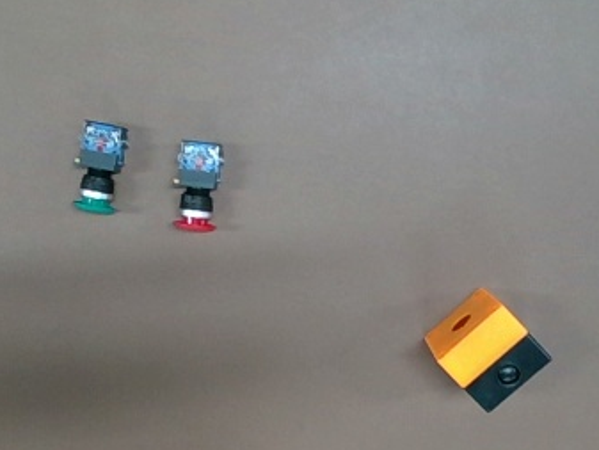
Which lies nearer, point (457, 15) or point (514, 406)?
point (457, 15)

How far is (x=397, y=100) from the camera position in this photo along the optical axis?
62.3 cm

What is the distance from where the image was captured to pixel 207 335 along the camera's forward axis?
65.1 cm

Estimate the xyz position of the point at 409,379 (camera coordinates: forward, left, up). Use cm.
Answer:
(65.4, -10.5, -14.9)

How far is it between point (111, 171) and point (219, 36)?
0.153 m

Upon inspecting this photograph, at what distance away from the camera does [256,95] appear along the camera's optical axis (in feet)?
2.048

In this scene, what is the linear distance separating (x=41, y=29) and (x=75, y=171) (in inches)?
4.99

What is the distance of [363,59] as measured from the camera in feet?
2.031

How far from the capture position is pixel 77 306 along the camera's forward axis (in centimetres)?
64.9

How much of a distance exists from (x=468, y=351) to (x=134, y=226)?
32.0 cm

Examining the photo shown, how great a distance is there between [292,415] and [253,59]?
0.335 m

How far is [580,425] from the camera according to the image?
0.659 metres

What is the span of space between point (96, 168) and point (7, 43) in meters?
0.139

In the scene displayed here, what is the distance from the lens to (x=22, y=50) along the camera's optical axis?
62.1 cm

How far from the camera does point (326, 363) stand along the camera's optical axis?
2.143ft

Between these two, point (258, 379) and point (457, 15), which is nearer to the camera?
point (457, 15)

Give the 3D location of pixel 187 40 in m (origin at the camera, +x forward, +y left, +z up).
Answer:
(0.619, 0.099, 0.161)

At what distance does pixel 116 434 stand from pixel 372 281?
29.5cm

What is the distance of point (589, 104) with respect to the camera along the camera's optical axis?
62.2cm

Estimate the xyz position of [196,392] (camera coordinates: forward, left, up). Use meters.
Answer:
(0.658, 0.101, -0.163)
